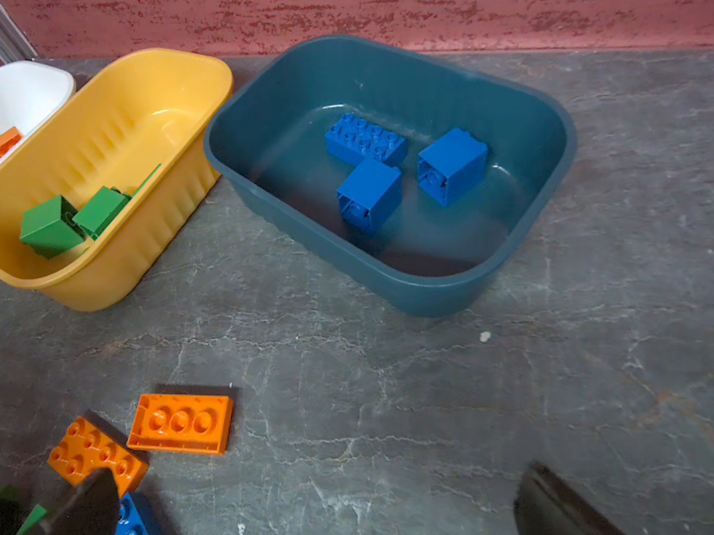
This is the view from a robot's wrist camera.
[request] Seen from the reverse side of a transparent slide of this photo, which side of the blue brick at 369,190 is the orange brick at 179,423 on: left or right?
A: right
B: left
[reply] A
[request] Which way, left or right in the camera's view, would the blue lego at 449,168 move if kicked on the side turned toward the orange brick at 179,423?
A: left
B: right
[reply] B
